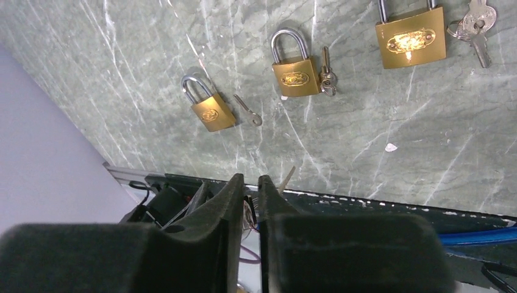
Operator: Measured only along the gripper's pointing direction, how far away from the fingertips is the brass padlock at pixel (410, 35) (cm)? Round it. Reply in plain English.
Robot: The approach depth from the fingertips to the brass padlock at pixel (410, 35) is about 7 cm.
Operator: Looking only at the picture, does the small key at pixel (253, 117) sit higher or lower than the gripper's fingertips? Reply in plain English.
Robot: In the picture, the small key at pixel (253, 117) appears higher than the gripper's fingertips.
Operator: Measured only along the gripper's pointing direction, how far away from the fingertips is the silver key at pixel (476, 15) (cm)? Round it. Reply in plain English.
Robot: The approach depth from the fingertips to the silver key at pixel (476, 15) is about 7 cm.
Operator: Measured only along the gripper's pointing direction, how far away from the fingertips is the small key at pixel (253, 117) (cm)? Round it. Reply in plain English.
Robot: The approach depth from the fingertips to the small key at pixel (253, 117) is about 13 cm.
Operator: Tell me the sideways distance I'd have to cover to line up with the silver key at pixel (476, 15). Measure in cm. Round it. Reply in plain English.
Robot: Relative to the jaws, the side-to-side position of the silver key at pixel (476, 15) is 13 cm to the right.
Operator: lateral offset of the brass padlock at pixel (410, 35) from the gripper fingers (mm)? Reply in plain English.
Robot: Centering the tool tip on the brass padlock at pixel (410, 35) calls for a sideways translation of 96 mm to the right.
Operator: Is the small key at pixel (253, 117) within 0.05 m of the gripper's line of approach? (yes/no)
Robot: No.
